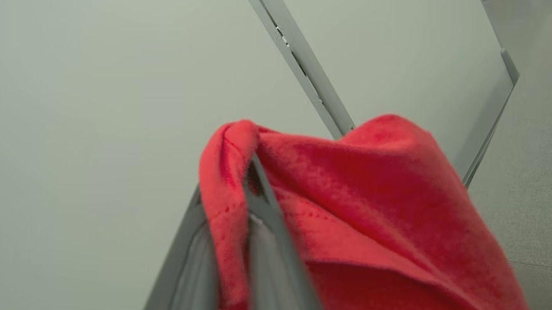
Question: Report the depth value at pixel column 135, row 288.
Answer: 474 mm

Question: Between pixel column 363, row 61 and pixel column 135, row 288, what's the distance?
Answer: 750 mm

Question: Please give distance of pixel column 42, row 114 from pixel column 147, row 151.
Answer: 166 mm

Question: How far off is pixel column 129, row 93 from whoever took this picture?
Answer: 482 mm

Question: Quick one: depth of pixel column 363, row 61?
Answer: 850 mm

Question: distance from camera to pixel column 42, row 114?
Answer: 399 mm

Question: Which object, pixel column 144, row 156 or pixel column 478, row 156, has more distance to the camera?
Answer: pixel column 478, row 156

